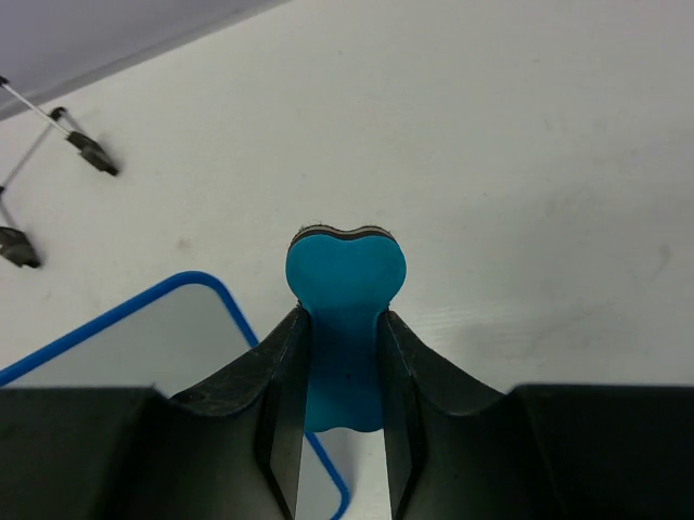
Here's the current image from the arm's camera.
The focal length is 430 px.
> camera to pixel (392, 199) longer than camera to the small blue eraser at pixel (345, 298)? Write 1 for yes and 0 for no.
1
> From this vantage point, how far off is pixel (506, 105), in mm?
329 mm
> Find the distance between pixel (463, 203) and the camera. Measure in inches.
12.7 in
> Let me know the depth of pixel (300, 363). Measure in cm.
11.1 cm
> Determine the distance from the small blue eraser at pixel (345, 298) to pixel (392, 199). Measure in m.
0.221 m
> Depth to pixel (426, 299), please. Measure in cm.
31.3 cm
